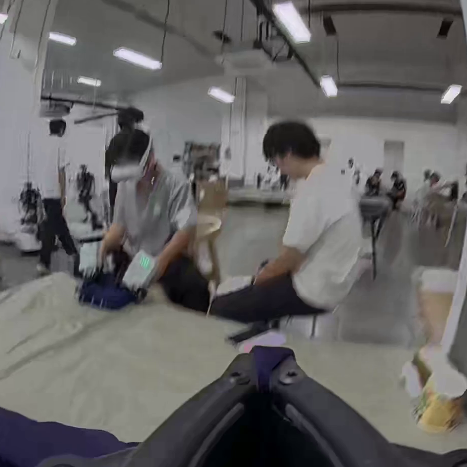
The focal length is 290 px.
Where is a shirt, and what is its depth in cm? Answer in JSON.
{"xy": [323, 229], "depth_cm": 102.9}
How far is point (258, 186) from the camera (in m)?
9.173
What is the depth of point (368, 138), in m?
7.957
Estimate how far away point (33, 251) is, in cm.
302.8
